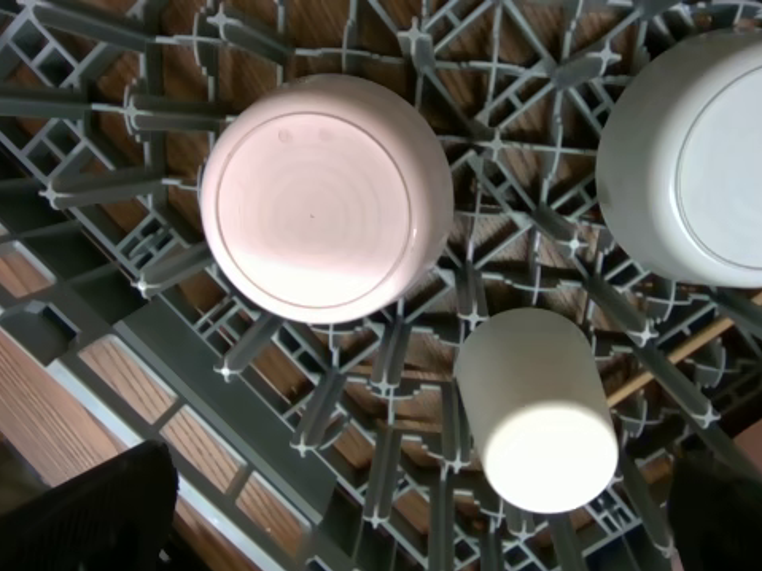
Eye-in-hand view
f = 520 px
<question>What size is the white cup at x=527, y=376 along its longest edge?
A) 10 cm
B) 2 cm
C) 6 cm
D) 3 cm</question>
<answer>A</answer>
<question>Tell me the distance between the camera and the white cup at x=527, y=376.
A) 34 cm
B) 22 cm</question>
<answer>B</answer>
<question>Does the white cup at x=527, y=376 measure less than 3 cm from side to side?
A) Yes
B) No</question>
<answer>B</answer>
